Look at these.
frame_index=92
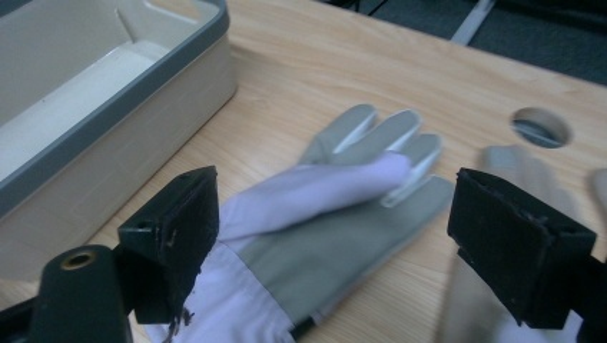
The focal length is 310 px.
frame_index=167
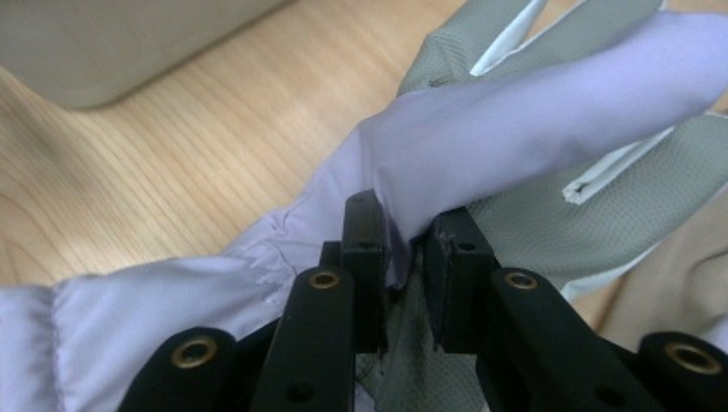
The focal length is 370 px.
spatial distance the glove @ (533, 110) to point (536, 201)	2.5 inches
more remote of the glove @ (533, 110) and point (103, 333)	Point (103, 333)
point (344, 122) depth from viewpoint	8.1 inches
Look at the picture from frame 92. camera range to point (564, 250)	2.4 inches
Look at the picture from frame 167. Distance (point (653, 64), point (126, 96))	8.9 inches
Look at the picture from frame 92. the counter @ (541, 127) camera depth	11.3 inches
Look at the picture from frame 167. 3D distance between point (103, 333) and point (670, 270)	10.1 inches
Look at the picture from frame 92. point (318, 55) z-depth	13.8 inches
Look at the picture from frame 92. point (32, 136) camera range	11.7 inches
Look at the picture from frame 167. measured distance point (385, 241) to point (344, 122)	5.0 inches
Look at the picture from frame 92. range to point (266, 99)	12.4 inches
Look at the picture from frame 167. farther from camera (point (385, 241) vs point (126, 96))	Point (126, 96)
